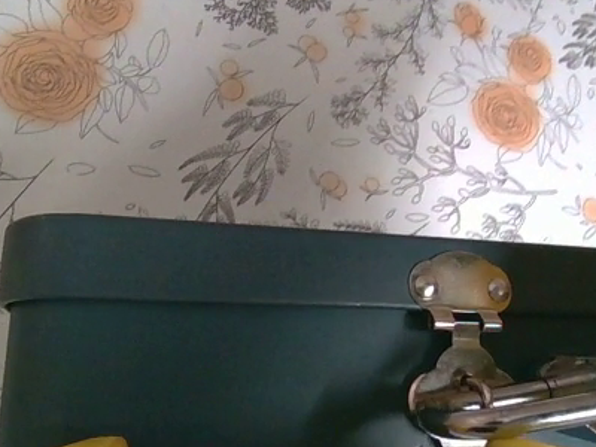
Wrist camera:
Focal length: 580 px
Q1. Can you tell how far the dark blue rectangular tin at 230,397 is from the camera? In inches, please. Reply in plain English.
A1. The estimated depth of the dark blue rectangular tin at 230,397 from the camera is 4.0 inches.

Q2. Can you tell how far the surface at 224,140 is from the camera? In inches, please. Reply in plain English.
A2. The estimated depth of the surface at 224,140 from the camera is 10.0 inches.

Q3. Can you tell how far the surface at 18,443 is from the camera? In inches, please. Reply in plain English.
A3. The estimated depth of the surface at 18,443 from the camera is 3.7 inches.

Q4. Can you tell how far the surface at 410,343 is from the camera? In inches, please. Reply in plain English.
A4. The estimated depth of the surface at 410,343 from the camera is 4.3 inches.

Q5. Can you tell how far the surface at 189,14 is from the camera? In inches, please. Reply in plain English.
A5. The estimated depth of the surface at 189,14 from the camera is 10.6 inches.

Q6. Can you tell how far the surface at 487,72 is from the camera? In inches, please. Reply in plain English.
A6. The estimated depth of the surface at 487,72 from the camera is 12.1 inches.

